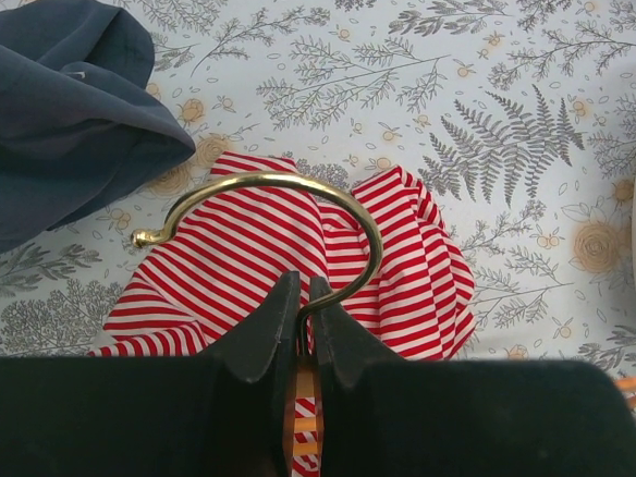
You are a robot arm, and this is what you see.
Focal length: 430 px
(1) Depth of point [108, 13] minus depth of point [400, 465] (centimeters)?
Solution: 27.4
(2) How far into the scene is point [502, 50], counting from the camera (centimeters)?
Solution: 37.4
(3) Kindly provide the distance between point [388, 23] and point [551, 95]. Report lengths in centimeters.
Solution: 15.6
(4) Say the depth of point [388, 23]. Report lengths in centimeters.
Solution: 36.8
